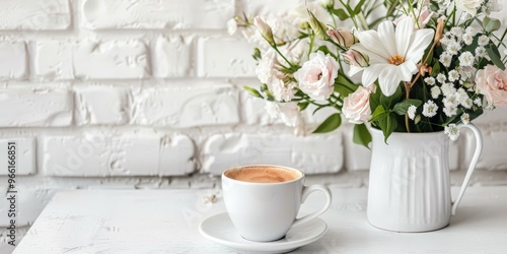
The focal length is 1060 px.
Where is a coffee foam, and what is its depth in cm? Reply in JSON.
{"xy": [263, 174], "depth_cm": 115.6}
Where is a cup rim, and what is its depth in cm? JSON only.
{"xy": [265, 166], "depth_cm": 117.1}
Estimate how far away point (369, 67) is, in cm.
108.9
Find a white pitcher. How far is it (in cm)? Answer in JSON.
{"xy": [414, 181], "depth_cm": 116.9}
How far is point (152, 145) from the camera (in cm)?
137.7
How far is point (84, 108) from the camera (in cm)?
137.1
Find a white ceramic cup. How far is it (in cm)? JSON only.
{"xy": [268, 203], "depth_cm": 109.6}
